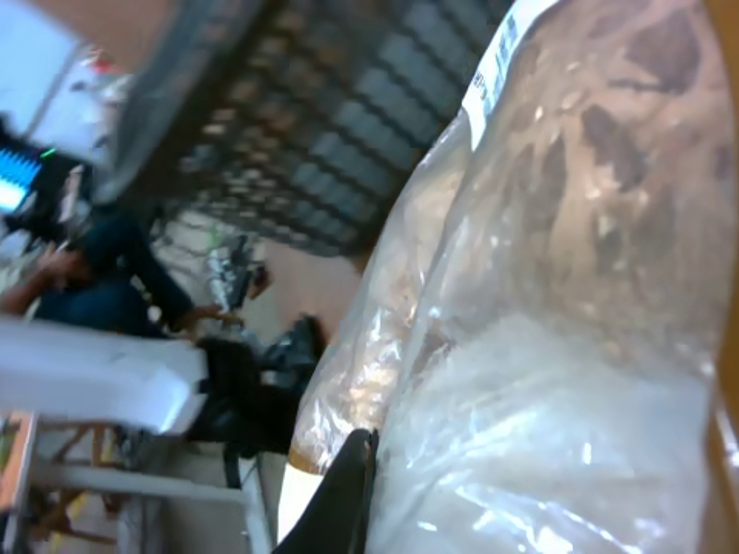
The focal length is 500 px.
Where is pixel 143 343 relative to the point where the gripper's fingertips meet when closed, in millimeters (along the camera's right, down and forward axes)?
(-193, 22, 333)

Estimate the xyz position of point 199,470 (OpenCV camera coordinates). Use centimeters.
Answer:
(-62.3, 71.0, 184.9)

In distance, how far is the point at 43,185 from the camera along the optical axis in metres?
2.08

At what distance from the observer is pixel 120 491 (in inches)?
49.66

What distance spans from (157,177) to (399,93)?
23.7cm

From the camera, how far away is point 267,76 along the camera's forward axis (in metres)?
0.42

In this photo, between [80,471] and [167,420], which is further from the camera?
[80,471]

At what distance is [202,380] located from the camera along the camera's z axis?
0.43m

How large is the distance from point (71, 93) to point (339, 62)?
108.63 inches

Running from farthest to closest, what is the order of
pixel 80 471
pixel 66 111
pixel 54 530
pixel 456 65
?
pixel 66 111 → pixel 54 530 → pixel 80 471 → pixel 456 65

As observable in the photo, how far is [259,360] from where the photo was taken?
0.48 m

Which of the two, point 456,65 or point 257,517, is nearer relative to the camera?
point 456,65

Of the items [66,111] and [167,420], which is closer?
[167,420]

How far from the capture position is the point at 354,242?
1.909 feet

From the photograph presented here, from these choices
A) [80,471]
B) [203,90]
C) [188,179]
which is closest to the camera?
[203,90]

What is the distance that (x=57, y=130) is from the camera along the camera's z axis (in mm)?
2642

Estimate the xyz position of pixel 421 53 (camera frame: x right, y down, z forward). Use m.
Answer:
(0.049, -0.211, 0.467)

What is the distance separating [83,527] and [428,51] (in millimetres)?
2256

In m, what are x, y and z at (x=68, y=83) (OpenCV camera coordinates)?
(-1.564, -1.007, 2.616)

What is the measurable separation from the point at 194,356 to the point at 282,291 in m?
0.29

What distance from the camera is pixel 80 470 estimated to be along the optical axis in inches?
47.55

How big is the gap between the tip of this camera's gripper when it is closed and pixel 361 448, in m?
0.01

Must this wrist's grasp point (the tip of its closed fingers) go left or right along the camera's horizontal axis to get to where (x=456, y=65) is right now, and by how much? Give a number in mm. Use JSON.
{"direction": "right", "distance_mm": 84}

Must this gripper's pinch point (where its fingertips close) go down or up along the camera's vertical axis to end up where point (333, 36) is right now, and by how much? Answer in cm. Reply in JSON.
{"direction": "up", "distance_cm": 23.9}

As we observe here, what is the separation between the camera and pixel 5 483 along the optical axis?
1142 mm

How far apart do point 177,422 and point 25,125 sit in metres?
3.08

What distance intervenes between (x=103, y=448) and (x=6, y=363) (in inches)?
82.70
